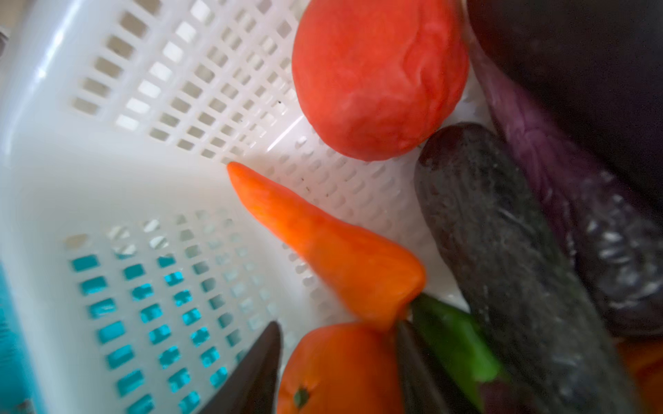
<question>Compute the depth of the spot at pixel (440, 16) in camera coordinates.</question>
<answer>Around 7.4 centimetres.</answer>
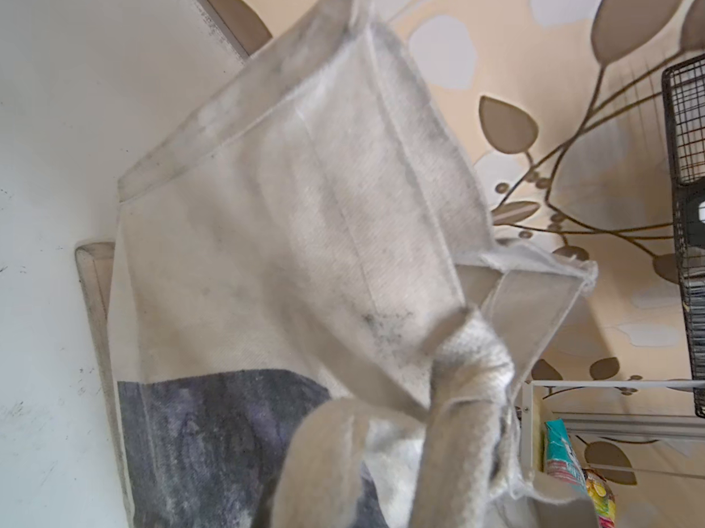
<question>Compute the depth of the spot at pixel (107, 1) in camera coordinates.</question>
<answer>Around 34.0 centimetres.</answer>
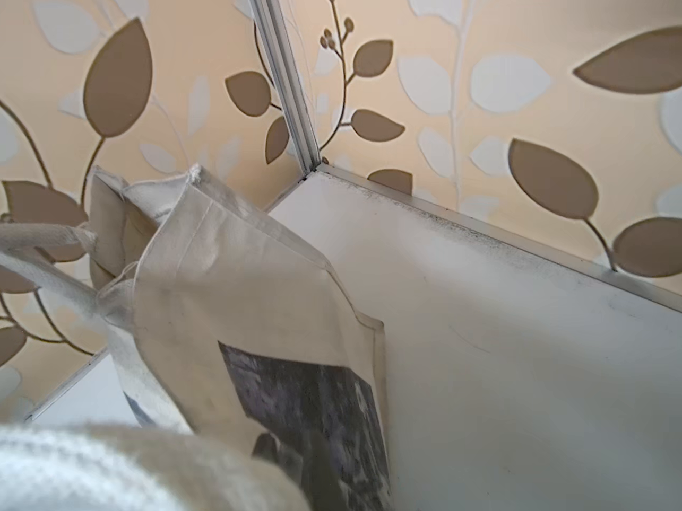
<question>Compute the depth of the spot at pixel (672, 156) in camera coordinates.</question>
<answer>Around 36.4 centimetres.</answer>
